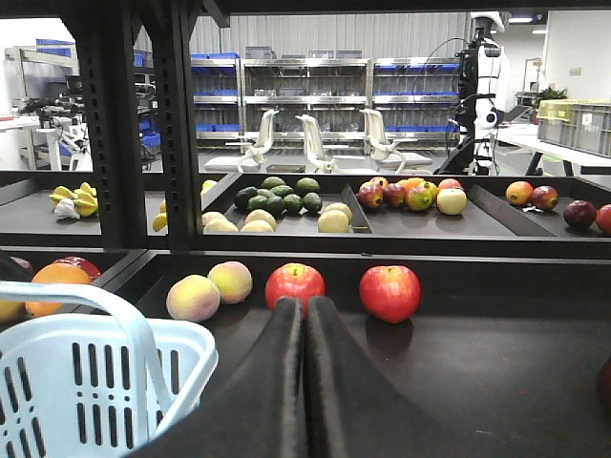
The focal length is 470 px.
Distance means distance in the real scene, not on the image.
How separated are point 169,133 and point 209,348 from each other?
1.786 ft

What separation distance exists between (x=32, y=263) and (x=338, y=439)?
3.201ft

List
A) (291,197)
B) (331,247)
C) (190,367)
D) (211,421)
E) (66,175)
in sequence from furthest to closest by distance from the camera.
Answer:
(66,175) → (291,197) → (331,247) → (190,367) → (211,421)

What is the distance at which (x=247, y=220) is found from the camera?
111.7 cm

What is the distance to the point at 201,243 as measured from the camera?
3.125ft

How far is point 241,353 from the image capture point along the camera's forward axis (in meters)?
0.670

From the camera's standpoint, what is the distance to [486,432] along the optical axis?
0.515m

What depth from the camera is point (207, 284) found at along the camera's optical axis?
2.445 feet

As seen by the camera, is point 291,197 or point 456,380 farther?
point 291,197

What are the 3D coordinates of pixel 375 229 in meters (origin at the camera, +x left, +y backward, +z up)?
(-0.189, -1.224, -0.040)

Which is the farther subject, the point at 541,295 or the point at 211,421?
the point at 541,295

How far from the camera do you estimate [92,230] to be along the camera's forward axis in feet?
4.046

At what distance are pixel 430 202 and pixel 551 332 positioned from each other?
0.698m

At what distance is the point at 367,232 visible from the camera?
3.555 ft

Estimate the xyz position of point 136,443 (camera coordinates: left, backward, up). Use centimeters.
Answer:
(14.5, -42.0, -20.1)

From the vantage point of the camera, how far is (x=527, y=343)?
69.0 cm

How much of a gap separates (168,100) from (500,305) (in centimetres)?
67.3

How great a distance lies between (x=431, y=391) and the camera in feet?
1.923

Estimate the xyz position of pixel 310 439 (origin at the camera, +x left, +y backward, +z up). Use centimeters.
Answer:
(-0.2, -10.0, -4.7)

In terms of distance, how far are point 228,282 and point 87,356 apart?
1.173 feet

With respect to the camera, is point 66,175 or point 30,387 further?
point 66,175

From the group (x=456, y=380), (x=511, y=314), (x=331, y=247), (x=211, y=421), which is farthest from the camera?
(x=331, y=247)

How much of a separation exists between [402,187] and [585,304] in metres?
0.685
